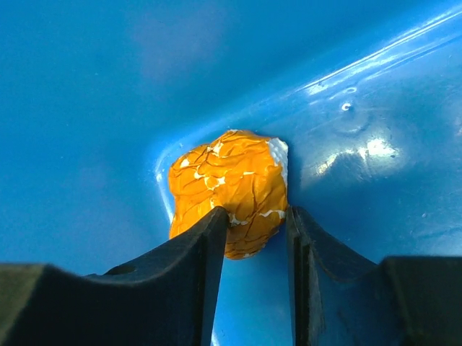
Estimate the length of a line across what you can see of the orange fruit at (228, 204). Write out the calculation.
True size ≈ 6.2 cm
Opposite edges: (228, 131), (228, 257)
Size in pixels = 257 - 131 = 126 px
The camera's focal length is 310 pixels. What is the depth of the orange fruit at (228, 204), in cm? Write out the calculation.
Depth = focal length · true size / size in pixels = 310 · 6.2 / 126 = 15.3 cm
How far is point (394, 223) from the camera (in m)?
0.140
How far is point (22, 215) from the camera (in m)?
0.132
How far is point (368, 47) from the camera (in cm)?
13.6
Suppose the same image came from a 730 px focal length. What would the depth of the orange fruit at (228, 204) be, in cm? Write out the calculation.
Depth = focal length · true size / size in pixels = 730 · 6.2 / 126 = 35.9 cm
